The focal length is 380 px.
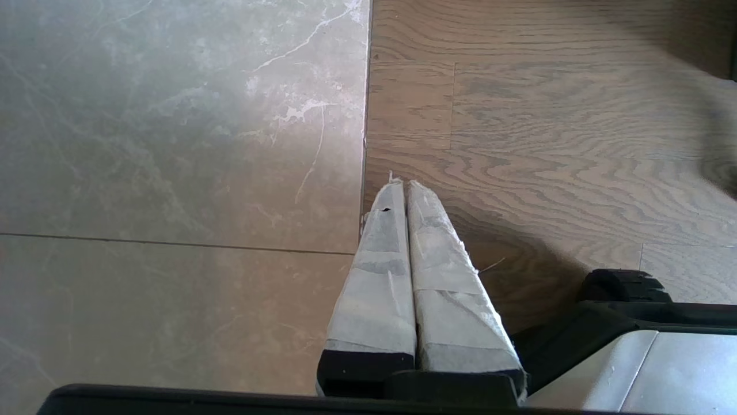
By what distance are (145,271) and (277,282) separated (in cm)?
22.1

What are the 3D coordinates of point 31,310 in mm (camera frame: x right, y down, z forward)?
(-590, 171, 640)

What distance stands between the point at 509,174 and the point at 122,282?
65.1cm

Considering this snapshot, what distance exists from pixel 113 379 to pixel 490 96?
75.9 cm

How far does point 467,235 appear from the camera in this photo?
58.5 cm

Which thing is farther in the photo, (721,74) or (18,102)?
(18,102)

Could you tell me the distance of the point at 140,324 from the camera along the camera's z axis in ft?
2.023

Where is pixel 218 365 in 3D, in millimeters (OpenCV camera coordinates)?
(-252, 253, 610)

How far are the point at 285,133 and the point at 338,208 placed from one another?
5.62 inches

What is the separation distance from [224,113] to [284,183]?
144mm

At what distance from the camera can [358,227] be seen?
0.586 meters

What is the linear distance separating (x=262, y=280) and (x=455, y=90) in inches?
16.71

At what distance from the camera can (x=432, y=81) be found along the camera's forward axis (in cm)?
56.4

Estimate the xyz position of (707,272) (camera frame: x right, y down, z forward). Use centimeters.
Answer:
(52.7, 9.4, 57.6)

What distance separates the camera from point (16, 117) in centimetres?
59.6

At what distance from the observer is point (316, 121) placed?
1.885 ft

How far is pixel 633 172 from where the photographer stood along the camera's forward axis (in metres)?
0.565

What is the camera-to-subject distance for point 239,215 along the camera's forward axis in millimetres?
588

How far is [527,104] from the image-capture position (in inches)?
22.12
